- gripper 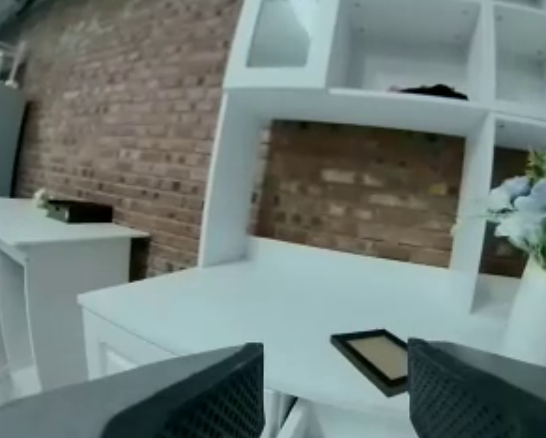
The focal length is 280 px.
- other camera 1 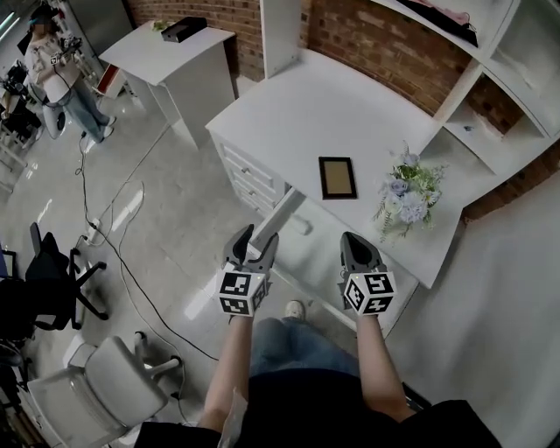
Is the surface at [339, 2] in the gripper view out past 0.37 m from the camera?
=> yes
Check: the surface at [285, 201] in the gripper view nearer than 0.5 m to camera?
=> no
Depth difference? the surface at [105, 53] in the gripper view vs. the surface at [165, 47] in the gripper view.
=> approximately 0.189 m
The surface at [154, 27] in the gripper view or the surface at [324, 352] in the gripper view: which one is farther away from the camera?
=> the surface at [154, 27] in the gripper view
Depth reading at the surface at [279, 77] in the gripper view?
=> approximately 0.673 m
